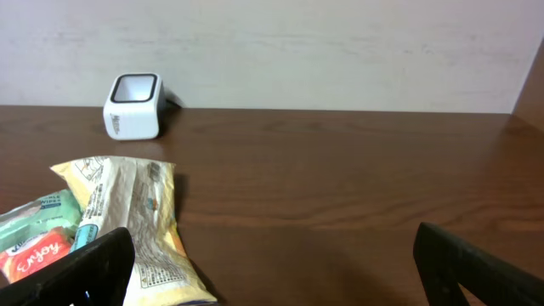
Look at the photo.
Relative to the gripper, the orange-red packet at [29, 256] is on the left.
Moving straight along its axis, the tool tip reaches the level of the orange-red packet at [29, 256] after 101 millimeters.
